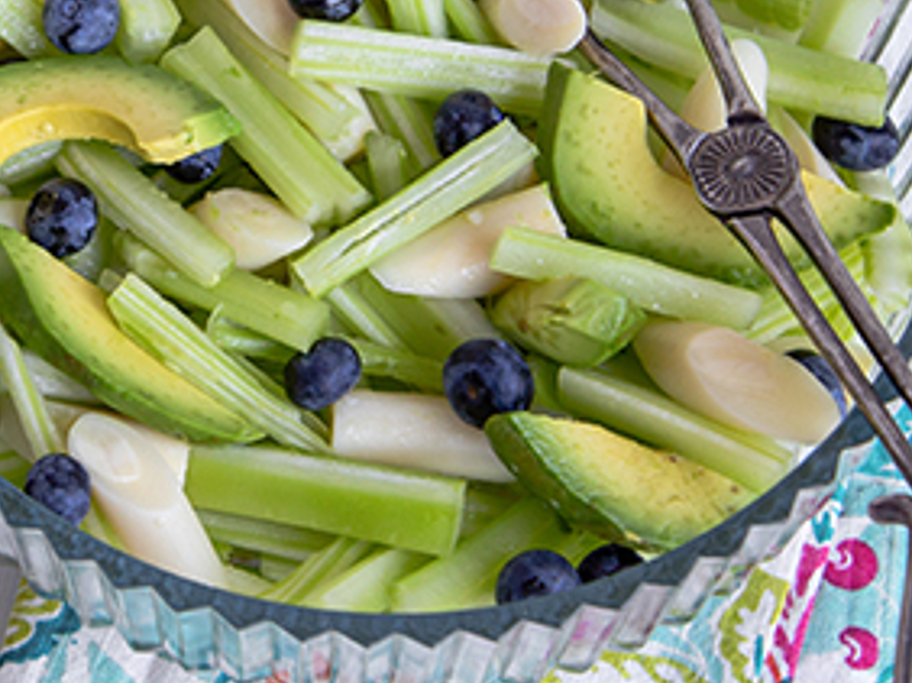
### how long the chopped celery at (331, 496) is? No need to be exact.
around 5 cm

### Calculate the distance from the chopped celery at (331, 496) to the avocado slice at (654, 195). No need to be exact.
around 8 cm

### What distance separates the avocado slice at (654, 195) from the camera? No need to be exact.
around 49 cm

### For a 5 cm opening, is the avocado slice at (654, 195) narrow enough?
yes

